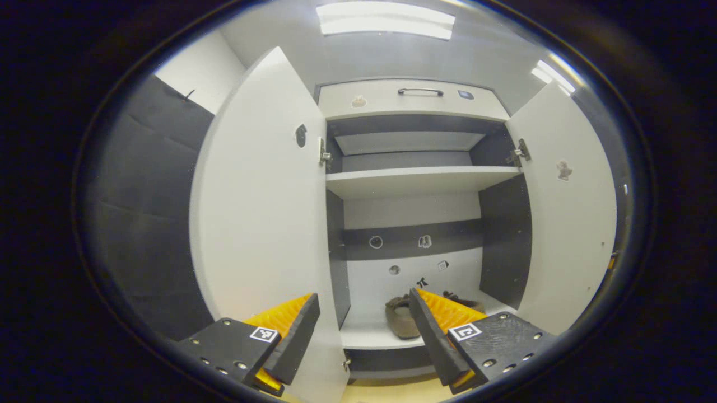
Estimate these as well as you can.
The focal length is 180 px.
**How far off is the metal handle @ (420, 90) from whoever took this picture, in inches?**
Estimated at 12.4 in.

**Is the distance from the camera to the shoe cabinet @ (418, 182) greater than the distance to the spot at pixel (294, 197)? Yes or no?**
yes

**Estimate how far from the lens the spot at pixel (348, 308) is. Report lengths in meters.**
0.453 m, roughly.

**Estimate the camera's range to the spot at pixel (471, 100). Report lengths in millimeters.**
It's 291 mm away.

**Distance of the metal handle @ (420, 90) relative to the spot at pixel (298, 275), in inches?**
Looks like 18.2 in.

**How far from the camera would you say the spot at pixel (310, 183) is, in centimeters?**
I'd say 24.8 cm.

